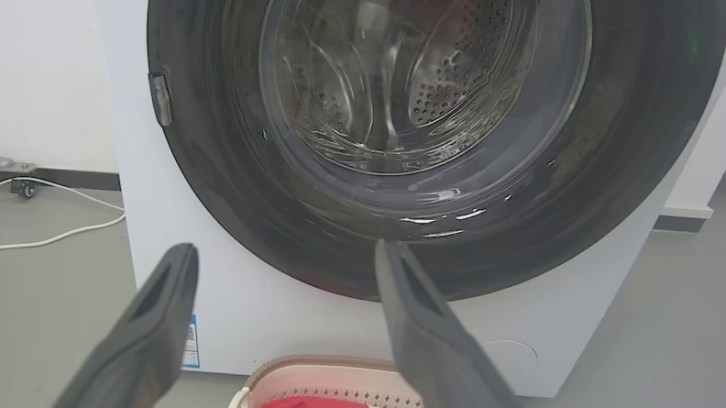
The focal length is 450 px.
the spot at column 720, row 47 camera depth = 39.5 cm
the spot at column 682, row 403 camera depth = 76.3 cm
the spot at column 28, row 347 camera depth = 65.7 cm
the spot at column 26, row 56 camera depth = 94.5 cm
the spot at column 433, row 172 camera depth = 55.0 cm
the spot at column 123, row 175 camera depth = 47.2 cm
